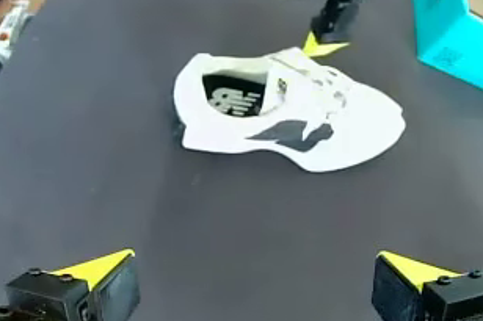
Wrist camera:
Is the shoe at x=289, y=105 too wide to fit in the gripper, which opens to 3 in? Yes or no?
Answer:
yes
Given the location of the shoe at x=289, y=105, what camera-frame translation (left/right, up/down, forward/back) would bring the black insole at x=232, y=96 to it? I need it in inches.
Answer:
2.4 in to the right, 0.6 in down, 2.2 in back
